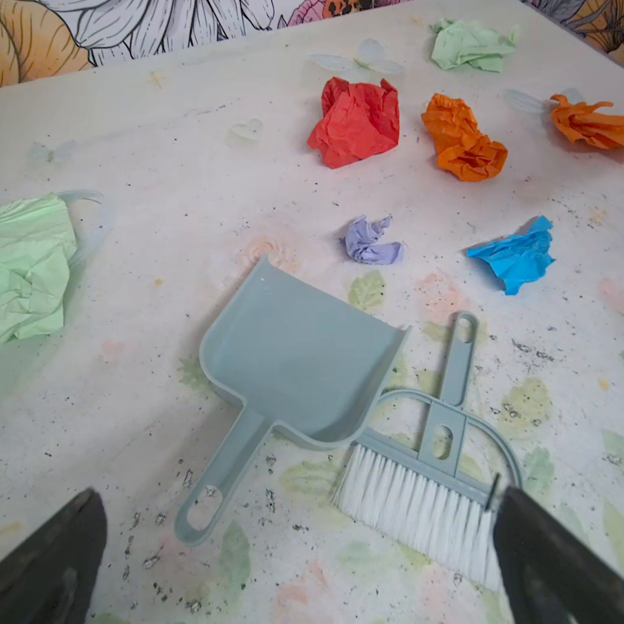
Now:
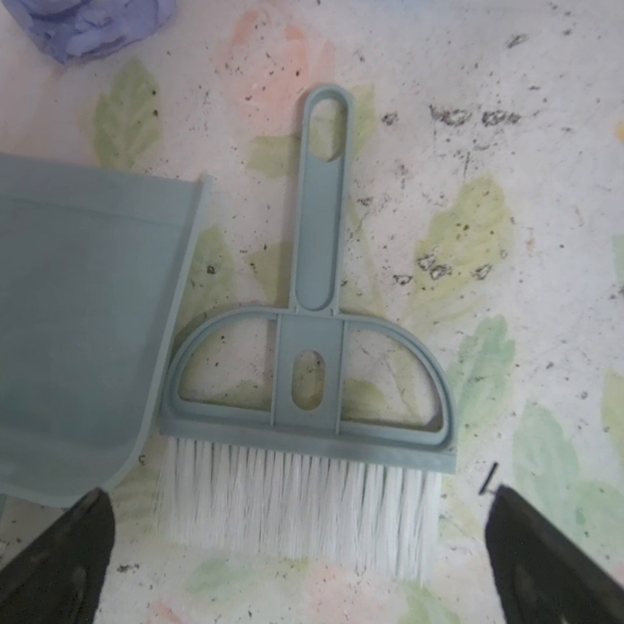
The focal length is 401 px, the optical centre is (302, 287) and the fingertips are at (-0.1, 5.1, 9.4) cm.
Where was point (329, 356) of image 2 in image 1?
[456, 434]
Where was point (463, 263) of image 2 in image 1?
[526, 414]
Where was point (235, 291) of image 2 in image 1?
[406, 384]
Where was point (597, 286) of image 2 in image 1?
[595, 450]
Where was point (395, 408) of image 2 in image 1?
[487, 478]
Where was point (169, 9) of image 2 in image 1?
[399, 259]
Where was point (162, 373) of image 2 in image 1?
[374, 402]
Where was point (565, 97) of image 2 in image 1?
[574, 359]
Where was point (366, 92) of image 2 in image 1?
[483, 323]
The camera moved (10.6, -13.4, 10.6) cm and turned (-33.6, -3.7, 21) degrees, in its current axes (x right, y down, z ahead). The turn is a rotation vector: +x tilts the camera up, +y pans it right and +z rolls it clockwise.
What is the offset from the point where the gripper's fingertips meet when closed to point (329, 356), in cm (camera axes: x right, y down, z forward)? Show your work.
Match in image 1: (456, 434)
Lens distortion: small
Without the rotation = (456, 434) rotated by (33.6, 3.7, -21) degrees = (487, 124)
Parallax in y = 124 - 356 = -232 px
Pixels from centre = 124 - 287 = -163 px
Depth = (focal length * move down - pixels from centre * move ahead) / parallax = (401 * (-13.4) - (-163) * 10.6) / (-232) = (-5373.4 - (-1727.8)) / (-232) = -3645.6 / (-232) = 15.7 cm
Right of the camera ≈ 1.0 cm
Down from the camera ≈ 2.5 cm
From the fingertips = (right, down, depth) - fingertips = (1.0, 2.5, 15.7) - (-0.1, 5.1, 9.4) = (1.1, -2.6, 6.3) cm
Between the fingers? no
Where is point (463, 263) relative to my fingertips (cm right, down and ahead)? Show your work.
Match in image 1: (526, 414)
Lens distortion: small, but non-square pixels can throw off triangulation
Estimated depth ≈ 14.7 cm
Right of the camera = (x - centre x) * depth / focal length = (463 - 302) * 14.7 / 401 = 5.9 cm
Down from the camera = (y - centre y) * depth / focal length = (263 - 287) * 14.7 / 401 = -0.9 cm
From the fingertips = (right, down, depth) - fingertips = (5.9, -0.9, 14.7) - (-0.1, 5.1, 9.4) = (6.0, -6.0, 5.3) cm
Between the fingers? no
